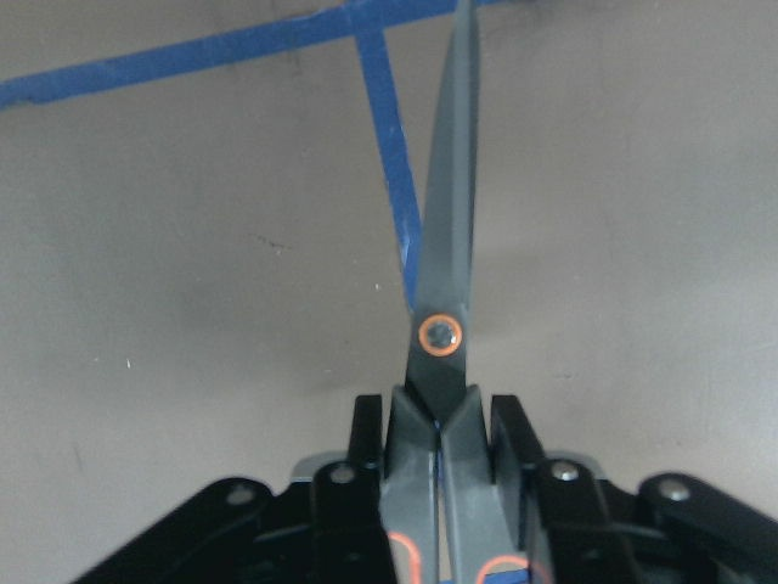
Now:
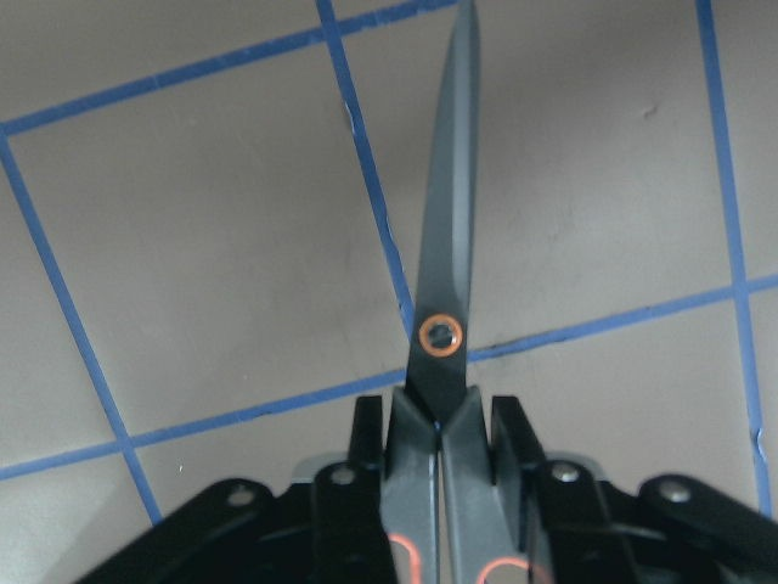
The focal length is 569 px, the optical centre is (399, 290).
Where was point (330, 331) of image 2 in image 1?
out of view
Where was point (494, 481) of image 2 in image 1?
moved
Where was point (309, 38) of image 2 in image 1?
out of view
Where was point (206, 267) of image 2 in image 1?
out of view
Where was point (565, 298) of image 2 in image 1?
out of view
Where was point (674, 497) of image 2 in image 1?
on the gripper
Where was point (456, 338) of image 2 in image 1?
moved
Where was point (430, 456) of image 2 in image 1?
moved
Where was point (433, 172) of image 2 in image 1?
moved
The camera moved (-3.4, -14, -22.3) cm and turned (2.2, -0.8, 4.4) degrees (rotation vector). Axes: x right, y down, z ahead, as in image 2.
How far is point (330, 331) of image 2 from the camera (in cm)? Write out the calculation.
Same point in image 1: out of view, so can't triangulate
Depth ≈ 41.0 cm
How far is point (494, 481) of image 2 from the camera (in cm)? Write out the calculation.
Same point in image 1: it moved, so can't triangulate
Depth ≈ 13.7 cm
